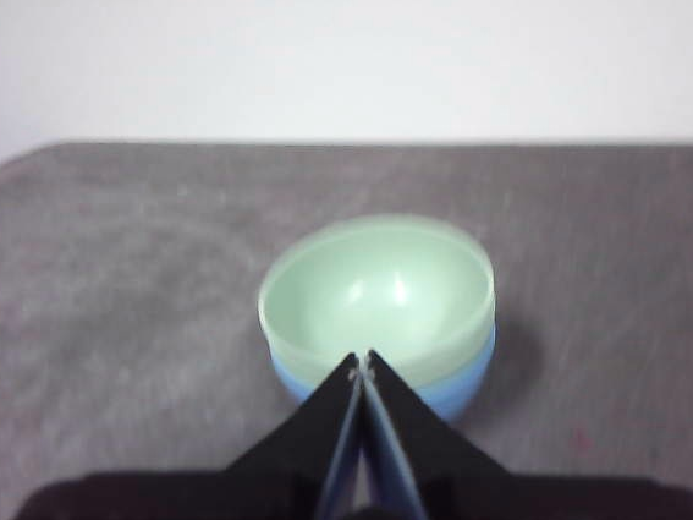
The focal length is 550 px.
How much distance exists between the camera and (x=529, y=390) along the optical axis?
1.147ft

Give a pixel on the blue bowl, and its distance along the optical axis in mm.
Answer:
(462, 383), 288 mm

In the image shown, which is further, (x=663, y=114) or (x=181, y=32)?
(x=181, y=32)

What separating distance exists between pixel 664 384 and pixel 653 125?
44.7 cm

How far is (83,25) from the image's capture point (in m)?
0.869

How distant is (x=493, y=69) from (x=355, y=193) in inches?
9.65

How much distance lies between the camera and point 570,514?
0.053 meters

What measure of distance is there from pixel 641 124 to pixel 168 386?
2.029 feet

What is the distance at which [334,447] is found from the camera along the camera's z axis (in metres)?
0.087

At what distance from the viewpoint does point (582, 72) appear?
2.183ft

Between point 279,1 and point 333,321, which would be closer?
point 333,321

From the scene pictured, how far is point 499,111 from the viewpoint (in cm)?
72.6

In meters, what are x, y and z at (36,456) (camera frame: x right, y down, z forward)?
(-0.194, 0.123, 0.352)

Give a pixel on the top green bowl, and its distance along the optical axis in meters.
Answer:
(378,291), 0.389 meters

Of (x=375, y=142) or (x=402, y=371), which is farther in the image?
(x=375, y=142)

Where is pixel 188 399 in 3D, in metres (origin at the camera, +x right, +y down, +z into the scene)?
(-0.108, 0.096, 0.383)

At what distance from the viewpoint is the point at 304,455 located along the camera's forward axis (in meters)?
0.084

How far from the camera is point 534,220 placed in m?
0.541

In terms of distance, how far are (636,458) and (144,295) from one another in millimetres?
411
